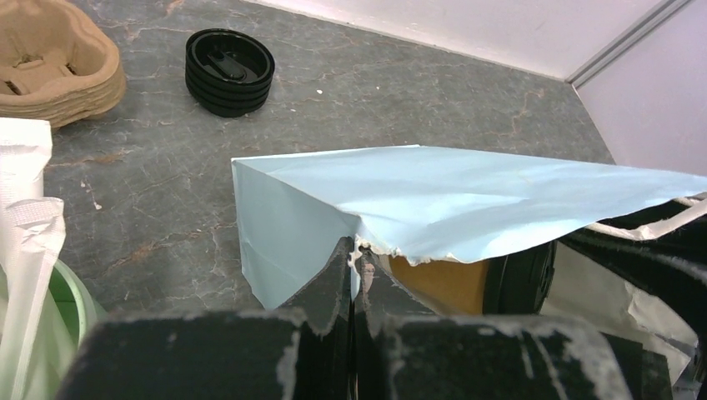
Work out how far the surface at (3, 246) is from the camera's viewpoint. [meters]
0.134 m
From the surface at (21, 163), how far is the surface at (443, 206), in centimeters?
16.4 cm
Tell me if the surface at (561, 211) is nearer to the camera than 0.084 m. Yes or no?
No
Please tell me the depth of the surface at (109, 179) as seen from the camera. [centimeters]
32.8 cm
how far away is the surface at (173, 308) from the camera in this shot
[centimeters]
30.3 cm
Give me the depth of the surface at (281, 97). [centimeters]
45.4 cm
